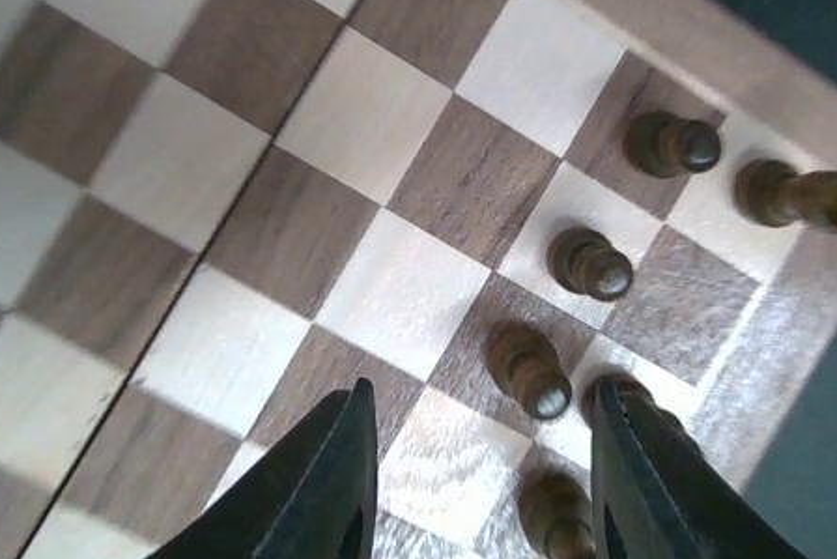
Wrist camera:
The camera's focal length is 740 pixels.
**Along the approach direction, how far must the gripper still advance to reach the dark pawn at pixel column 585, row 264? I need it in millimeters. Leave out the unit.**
56

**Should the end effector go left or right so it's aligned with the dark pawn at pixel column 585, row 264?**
right

